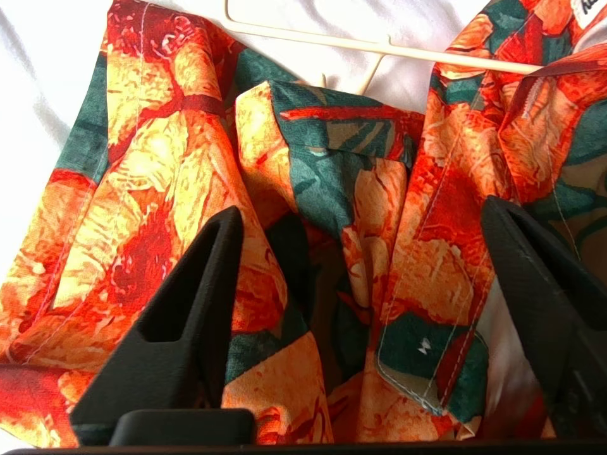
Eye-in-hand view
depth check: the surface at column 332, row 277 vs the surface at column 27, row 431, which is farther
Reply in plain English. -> Comparing the surface at column 27, row 431 and the surface at column 332, row 277, the more distant object is the surface at column 332, row 277.
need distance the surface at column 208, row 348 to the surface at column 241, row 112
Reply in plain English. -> The segment joining the surface at column 208, row 348 and the surface at column 241, row 112 has a length of 94 millimeters.
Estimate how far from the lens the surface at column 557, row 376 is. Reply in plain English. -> By my estimate, the surface at column 557, row 376 is 85 millimeters from the camera.
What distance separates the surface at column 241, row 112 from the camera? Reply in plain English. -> The range from the camera to the surface at column 241, row 112 is 154 millimeters.
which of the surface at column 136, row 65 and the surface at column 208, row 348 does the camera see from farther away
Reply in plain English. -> Between the surface at column 136, row 65 and the surface at column 208, row 348, the greater distance from the camera belongs to the surface at column 136, row 65.
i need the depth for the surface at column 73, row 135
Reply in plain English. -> The z-distance from the camera to the surface at column 73, row 135 is 171 millimeters.
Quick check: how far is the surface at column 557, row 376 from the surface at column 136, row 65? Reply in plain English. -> Going straight from the surface at column 557, row 376 to the surface at column 136, row 65 covers 180 millimeters.
